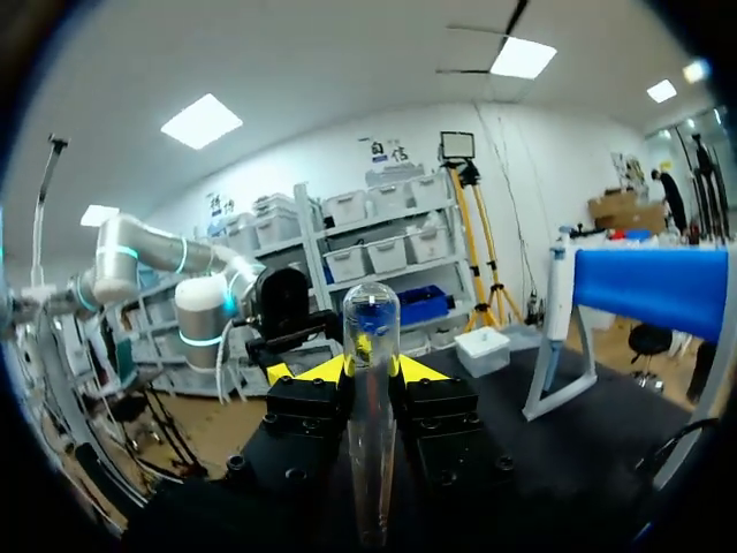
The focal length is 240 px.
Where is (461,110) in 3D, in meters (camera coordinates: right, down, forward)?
(1.008, -1.828, 2.229)

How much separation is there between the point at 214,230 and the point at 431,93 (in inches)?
113.95

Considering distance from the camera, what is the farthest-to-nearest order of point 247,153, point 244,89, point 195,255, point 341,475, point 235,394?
point 247,153 > point 235,394 > point 244,89 > point 195,255 > point 341,475

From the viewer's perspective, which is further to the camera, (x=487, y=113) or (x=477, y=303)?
(x=487, y=113)

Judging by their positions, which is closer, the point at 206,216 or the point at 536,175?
the point at 536,175

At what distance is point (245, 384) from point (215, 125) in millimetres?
2628

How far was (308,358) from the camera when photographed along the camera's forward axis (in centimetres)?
207.6

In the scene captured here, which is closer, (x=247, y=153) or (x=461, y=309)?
(x=461, y=309)

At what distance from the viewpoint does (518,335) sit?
1.778ft

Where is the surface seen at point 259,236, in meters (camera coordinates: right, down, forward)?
(-0.964, -0.273, 1.889)

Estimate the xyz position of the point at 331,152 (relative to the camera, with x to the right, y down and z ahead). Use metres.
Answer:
(-0.448, -1.227, 2.333)

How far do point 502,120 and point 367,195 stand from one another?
6.698ft

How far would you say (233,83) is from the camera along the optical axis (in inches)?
48.87

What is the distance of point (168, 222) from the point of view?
2.498m

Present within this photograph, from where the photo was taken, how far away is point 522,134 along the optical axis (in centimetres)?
219.9

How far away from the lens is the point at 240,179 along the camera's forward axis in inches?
94.81

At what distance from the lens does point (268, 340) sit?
0.897 ft

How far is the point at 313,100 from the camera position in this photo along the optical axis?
73.02 inches

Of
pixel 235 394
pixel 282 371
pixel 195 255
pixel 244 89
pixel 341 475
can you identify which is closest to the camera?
pixel 282 371

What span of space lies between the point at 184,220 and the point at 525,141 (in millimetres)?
4441

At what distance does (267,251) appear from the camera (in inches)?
73.05

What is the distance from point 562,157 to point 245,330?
13.481 ft

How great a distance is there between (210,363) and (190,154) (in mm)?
2728
